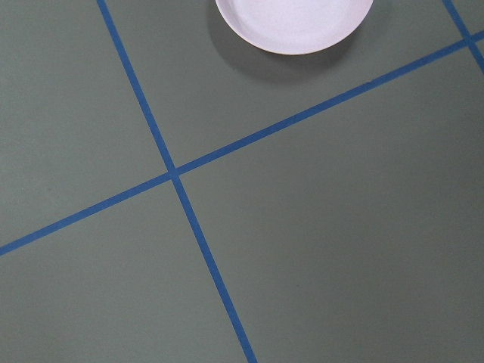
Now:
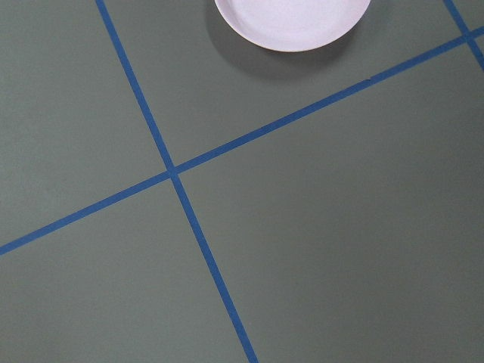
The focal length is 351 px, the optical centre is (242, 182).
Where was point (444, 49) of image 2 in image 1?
[445, 53]
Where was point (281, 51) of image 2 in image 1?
[282, 54]
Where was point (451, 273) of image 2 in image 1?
[450, 276]
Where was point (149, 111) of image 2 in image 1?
[150, 112]
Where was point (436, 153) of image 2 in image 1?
[436, 156]
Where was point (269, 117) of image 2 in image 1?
[270, 119]
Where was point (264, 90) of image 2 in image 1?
[265, 92]
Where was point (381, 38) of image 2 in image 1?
[382, 42]
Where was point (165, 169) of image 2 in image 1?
[166, 171]
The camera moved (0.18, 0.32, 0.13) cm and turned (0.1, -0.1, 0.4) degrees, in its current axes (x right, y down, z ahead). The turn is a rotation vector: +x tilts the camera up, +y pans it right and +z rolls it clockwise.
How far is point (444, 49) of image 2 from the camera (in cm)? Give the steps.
Match in image 1: (445, 53)
Lens distortion: small
With the camera's turn undone = (445, 53) rotated by (-0.1, 0.1, -0.4) degrees = (445, 52)
Parallax in y = 52 - 49 = 3 px, too small to triangulate
Estimated depth ~ 43.7 cm
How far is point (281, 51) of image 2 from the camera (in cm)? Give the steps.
Match in image 1: (282, 54)
Lens distortion: small
With the camera's turn undone = (282, 54) rotated by (-0.1, 0.1, -0.4) degrees = (282, 54)
Parallax in y = 54 - 51 = 3 px, too small to triangulate
Estimated depth ~ 44.7 cm
